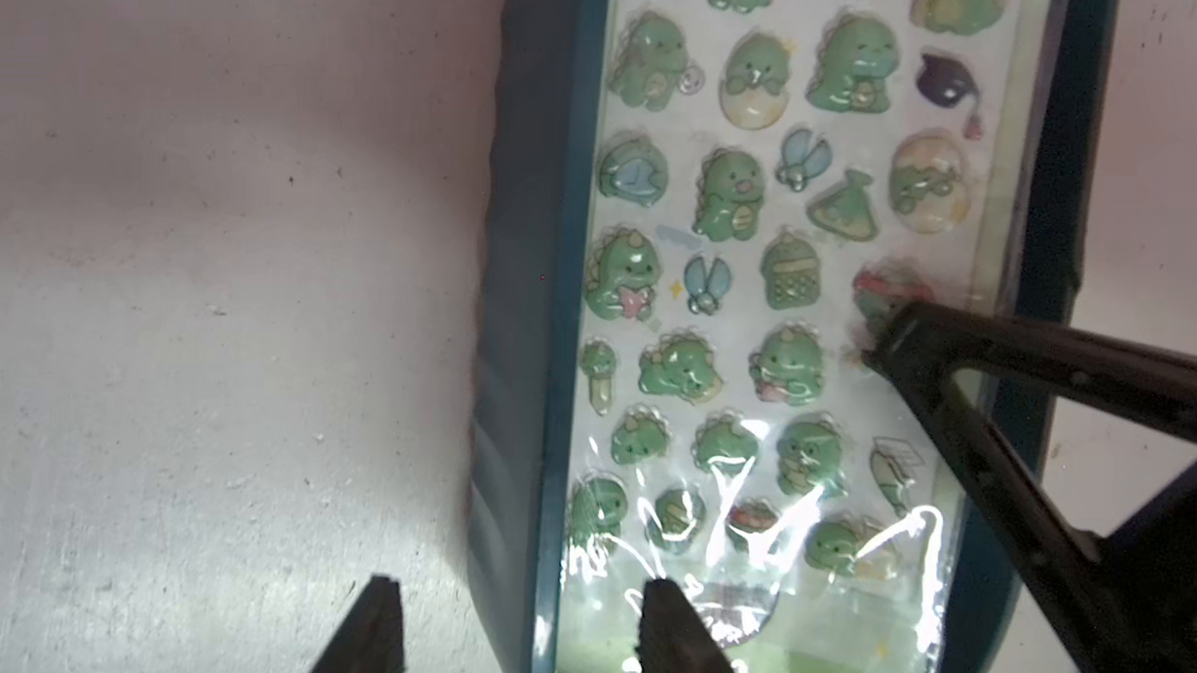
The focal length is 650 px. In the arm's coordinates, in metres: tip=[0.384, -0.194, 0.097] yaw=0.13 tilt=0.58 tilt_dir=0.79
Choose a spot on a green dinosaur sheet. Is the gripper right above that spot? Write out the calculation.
Green dinosaur sheet: pixel (772, 203)
Where the gripper would land: (370, 428)
Offset right in the picture ≈ 0.084 m
Offset up in the picture ≈ 0.053 m
Picture right, in the arm's axes = (cos(yaw), sin(yaw)) = (cos(0.13), sin(0.13)) = (0.992, 0.130)
Picture up, in the arm's axes = (-sin(yaw), cos(yaw)) = (-0.130, 0.992)
Move = offset right × picture right + offset up × picture up = 0.084 × (0.992, 0.130) + 0.053 × (-0.130, 0.992) = (0.076, 0.063) m
Goal = tip + move = (0.384, -0.194) + (0.076, 0.063) = (0.460, -0.131) m
Length of the move = √(0.076² + 0.063²) = 0.099 m
Lined up (within 0.02 m)? 0.099 ≥ 0.02, so no
